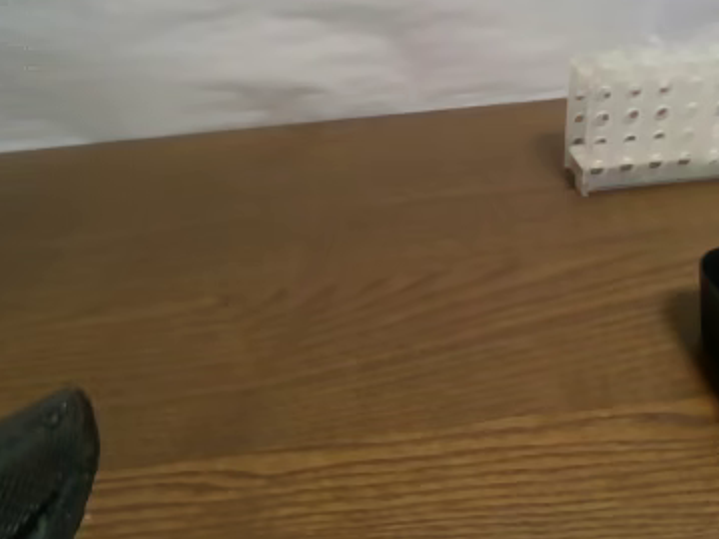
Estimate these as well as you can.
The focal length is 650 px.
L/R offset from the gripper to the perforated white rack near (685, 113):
176 millimeters right
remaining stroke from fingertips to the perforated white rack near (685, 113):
382 millimeters
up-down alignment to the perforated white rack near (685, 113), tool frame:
83 millimeters down
